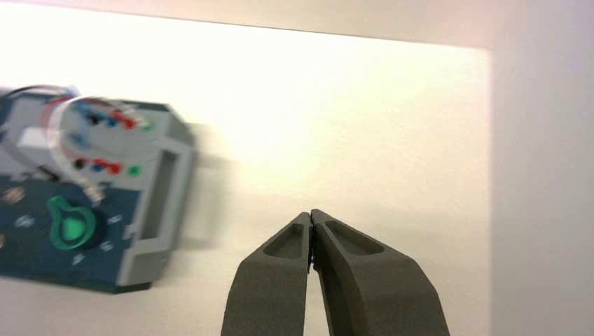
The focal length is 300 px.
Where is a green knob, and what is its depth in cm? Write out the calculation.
Position in the image: (73, 224)
Edge pixels: (70, 204), (74, 248)
Size in the image = sqrt((74 - 70)^2 + (248 - 204)^2) = 44 px
Actual size: about 4.6 cm
Distance = focal length * actual size / size in the image = 300 * 4.6 / 44 = 31.4 cm
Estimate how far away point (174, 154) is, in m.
0.350
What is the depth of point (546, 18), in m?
0.450
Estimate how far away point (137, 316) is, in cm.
37.9
